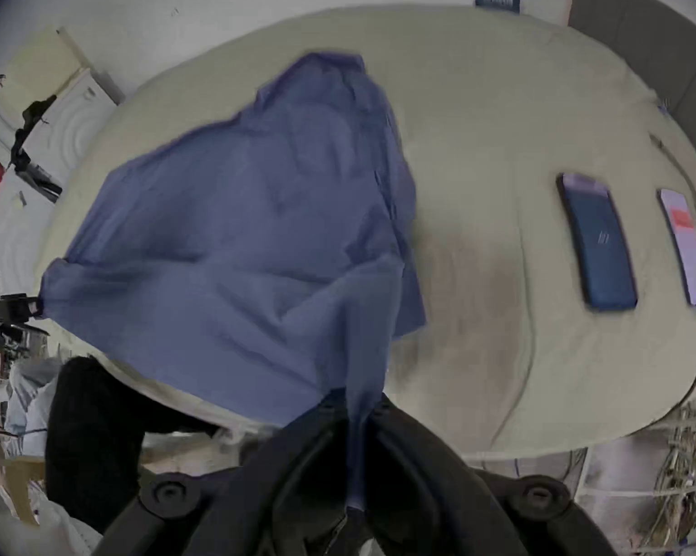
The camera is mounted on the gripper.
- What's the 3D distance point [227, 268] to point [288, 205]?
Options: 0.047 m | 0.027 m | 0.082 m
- 0.082 m
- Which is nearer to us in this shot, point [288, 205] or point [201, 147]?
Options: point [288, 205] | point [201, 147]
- point [288, 205]
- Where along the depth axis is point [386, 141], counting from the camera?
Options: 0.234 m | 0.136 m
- 0.234 m
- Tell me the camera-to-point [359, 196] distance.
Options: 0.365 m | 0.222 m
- 0.222 m
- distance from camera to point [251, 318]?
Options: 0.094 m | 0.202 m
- 0.202 m
